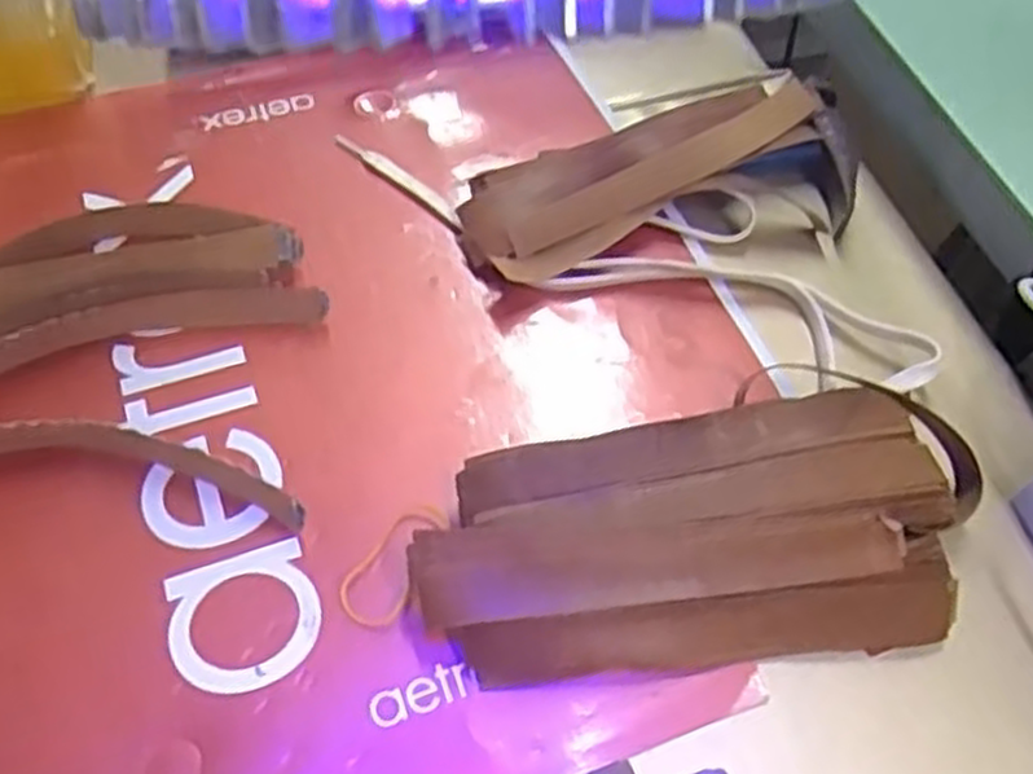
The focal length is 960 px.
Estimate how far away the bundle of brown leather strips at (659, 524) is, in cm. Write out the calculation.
Edge pixels: (406, 550), (983, 488)
Real size ≈ 22.2 cm
Size in pixels = sqrt((983 - 406)^2 + (550 - 488)^2) = 580 px
Distance = focal length * real size / size in pixels = 960 * 22.2 / 580 = 36.7 cm
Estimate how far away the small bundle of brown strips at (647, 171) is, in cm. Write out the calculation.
Edge pixels: (461, 228), (819, 105)
Real size ≈ 18.9 cm
Size in pixels = sqrt((819 - 461)^2 + (228 - 105)^2) = 379 px
Distance = focal length * real size / size in pixels = 960 * 18.9 / 379 = 47.9 cm
